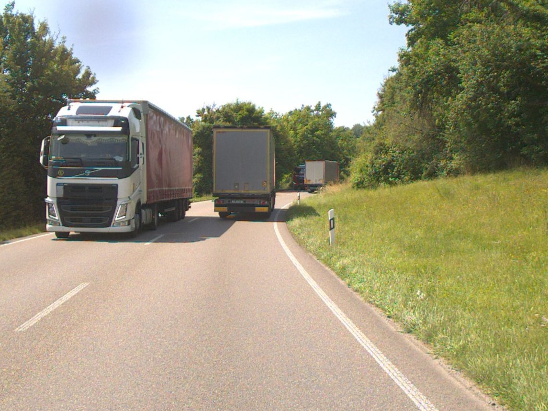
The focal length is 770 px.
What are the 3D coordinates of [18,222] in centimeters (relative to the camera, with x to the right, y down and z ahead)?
(-950, 59, 2841)

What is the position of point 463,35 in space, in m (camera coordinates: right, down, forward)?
(8.65, -7.42, 35.56)

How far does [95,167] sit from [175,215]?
422 inches

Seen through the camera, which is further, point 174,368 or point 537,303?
point 537,303

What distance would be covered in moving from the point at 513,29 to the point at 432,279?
26.9 meters

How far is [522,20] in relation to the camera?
121 ft

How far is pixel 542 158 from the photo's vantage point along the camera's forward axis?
4085 cm

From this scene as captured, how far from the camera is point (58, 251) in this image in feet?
58.5

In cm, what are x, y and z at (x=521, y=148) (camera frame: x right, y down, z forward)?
(1389, -309, 4409)

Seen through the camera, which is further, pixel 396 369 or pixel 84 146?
pixel 84 146

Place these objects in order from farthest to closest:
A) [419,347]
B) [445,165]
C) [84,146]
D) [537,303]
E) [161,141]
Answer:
1. [445,165]
2. [161,141]
3. [84,146]
4. [537,303]
5. [419,347]

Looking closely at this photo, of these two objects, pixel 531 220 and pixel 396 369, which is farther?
pixel 531 220

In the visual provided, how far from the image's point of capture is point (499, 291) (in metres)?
10.8

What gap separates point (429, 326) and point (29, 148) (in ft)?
88.0

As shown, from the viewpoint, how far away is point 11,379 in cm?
611

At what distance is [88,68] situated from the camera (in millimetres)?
35736

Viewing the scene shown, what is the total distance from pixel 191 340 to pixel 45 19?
1103 inches

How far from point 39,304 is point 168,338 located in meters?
2.83

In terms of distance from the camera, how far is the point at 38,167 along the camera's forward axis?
32360 millimetres

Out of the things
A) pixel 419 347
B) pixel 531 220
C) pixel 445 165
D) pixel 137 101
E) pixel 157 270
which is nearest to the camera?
pixel 419 347

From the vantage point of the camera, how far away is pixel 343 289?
11877 millimetres

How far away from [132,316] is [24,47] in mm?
25227

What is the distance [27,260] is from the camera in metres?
15.8
